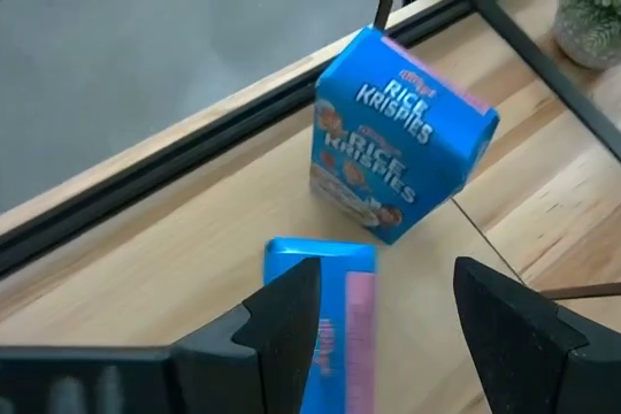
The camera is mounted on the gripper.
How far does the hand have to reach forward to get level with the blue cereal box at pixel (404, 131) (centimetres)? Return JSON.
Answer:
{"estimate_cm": 6}
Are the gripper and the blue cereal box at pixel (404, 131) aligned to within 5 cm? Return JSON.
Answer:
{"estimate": true}
